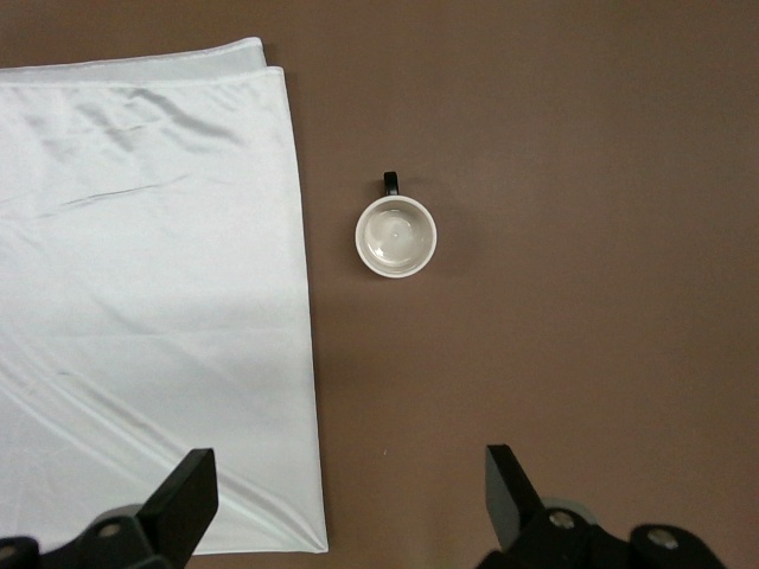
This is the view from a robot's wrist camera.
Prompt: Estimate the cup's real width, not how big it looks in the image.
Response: ~0.10m

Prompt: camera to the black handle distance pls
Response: ~0.56m

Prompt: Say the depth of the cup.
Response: ~0.61m

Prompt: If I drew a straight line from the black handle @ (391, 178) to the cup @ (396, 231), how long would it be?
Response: ~0.08m

